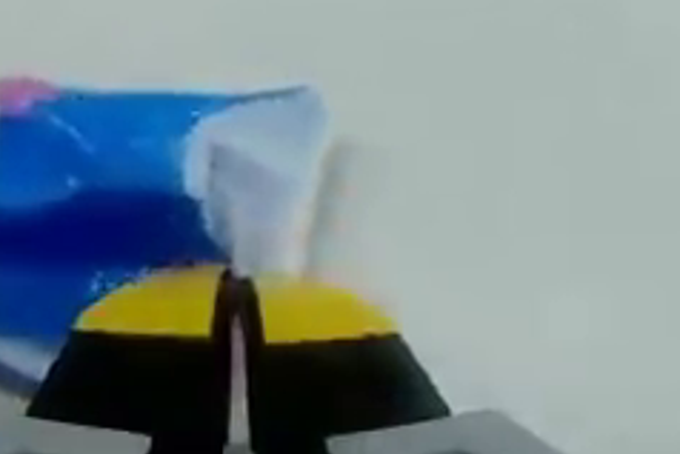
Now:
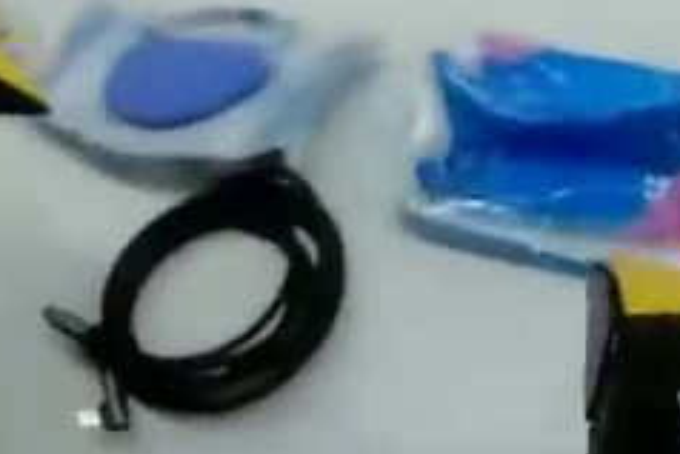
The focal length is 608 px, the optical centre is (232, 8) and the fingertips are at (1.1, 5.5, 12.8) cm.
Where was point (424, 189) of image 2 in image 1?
out of view
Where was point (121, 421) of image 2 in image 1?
out of view
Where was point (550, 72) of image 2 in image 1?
[64, 127]
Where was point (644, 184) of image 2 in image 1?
[94, 281]
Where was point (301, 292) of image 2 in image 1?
out of view
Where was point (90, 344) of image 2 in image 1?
out of view
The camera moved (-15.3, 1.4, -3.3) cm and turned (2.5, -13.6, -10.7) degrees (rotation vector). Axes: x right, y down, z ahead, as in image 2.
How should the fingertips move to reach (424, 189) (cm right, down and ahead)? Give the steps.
In image 1: out of view, so can't triangulate
Depth by eye: about 21.7 cm
Right of the camera: about 7.3 cm
Down from the camera: about 6.9 cm
Offset = (right, down, depth) - fingertips = (7.3, 6.9, 21.7) - (1.1, 5.5, 12.8) = (6.2, 1.4, 8.9) cm
Between the fingers? no
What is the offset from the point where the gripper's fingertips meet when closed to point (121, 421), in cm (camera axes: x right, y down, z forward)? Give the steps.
In image 1: out of view, so can't triangulate
Depth by eye: about 17.0 cm
Right of the camera: about -3.8 cm
Down from the camera: about 14.1 cm
Offset = (right, down, depth) - fingertips = (-3.8, 14.1, 17.0) - (1.1, 5.5, 12.8) = (-4.9, 8.6, 4.2) cm
Between the fingers? no
